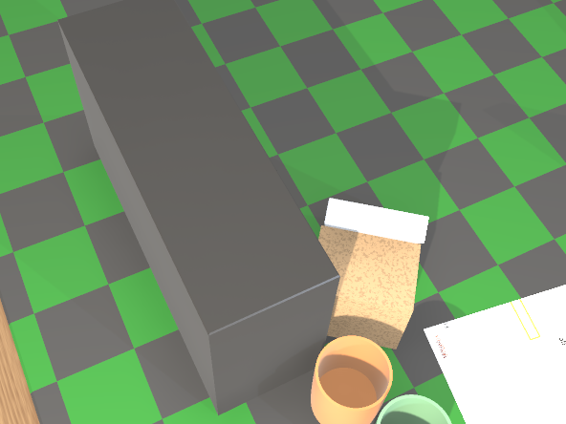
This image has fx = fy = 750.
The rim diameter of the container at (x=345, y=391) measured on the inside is 4.3cm.
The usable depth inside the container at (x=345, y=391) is 4.9cm.
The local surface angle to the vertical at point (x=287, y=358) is 0 deg.
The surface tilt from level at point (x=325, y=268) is 0 deg.
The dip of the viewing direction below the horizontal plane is 59 deg.
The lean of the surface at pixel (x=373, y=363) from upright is 1 deg.
